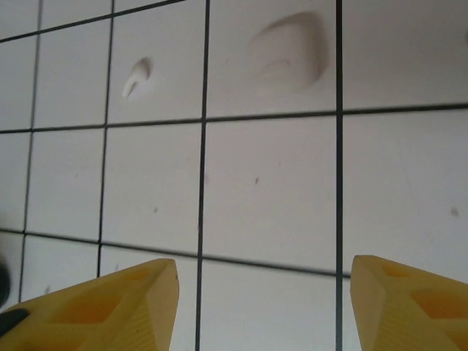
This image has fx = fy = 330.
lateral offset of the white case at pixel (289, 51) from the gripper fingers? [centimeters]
Probably 1.9 cm to the right.
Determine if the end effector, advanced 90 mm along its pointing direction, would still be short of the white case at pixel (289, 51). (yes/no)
yes
